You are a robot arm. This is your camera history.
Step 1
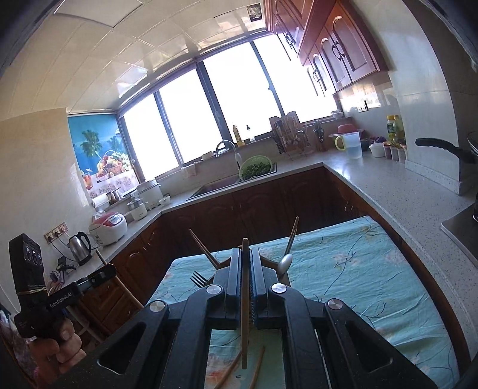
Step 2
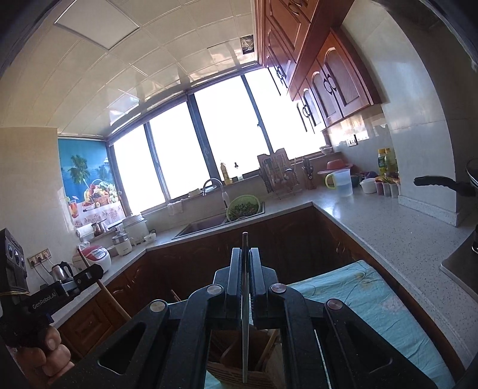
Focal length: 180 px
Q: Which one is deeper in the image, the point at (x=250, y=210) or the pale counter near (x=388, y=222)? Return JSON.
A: {"estimate": "point at (x=250, y=210)"}
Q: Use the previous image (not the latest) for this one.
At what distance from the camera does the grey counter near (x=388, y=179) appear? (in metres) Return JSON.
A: {"estimate_m": 0.57}
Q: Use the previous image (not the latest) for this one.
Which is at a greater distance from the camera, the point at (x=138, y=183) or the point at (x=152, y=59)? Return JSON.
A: {"estimate": "point at (x=138, y=183)"}
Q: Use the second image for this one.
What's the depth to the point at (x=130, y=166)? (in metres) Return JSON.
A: {"estimate_m": 2.01}
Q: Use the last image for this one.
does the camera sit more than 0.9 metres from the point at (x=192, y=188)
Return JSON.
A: {"estimate": true}
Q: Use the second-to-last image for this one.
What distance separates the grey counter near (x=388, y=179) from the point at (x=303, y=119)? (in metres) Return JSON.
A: {"estimate_m": 1.35}
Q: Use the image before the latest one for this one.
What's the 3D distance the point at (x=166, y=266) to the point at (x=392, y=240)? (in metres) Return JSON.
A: {"estimate_m": 1.54}
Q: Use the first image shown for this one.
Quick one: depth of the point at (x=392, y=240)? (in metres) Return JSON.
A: {"estimate_m": 0.40}
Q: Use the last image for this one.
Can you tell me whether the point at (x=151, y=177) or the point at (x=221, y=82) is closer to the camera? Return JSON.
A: {"estimate": "point at (x=221, y=82)"}
